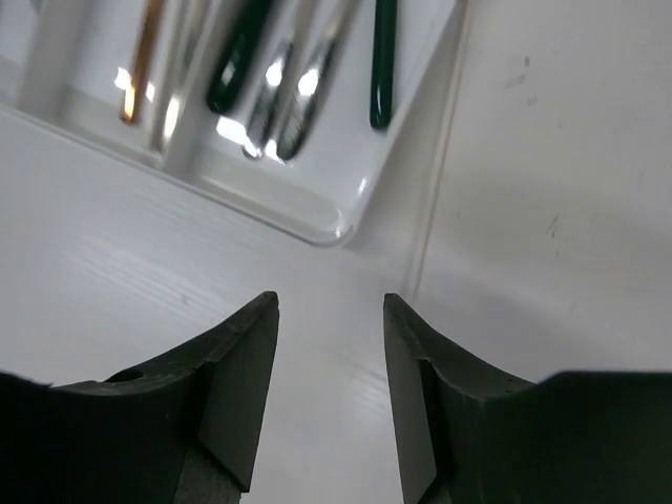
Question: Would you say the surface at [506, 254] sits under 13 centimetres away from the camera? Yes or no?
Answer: no

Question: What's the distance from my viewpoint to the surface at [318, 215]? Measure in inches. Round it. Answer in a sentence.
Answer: The distance from the camera to the surface at [318, 215] is 10 inches.

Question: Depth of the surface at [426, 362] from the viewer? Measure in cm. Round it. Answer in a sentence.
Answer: Looking through the camera, the surface at [426, 362] is about 8 centimetres away.

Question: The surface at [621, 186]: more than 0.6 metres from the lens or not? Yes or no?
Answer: no

